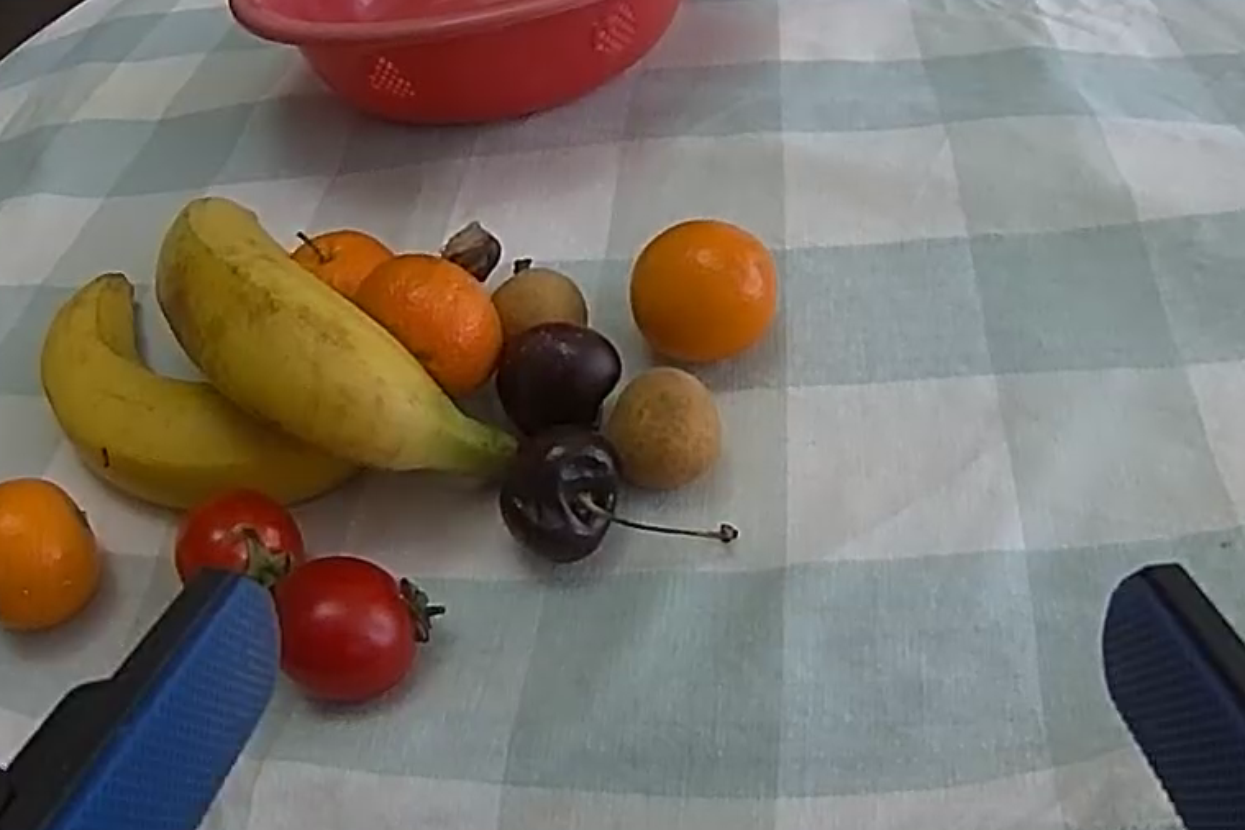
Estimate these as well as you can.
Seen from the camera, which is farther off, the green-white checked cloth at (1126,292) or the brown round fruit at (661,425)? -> the green-white checked cloth
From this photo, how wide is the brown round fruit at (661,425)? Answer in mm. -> about 25 mm
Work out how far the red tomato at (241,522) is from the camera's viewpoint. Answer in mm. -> about 204 mm
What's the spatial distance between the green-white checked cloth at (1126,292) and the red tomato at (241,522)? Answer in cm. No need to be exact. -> about 23 cm
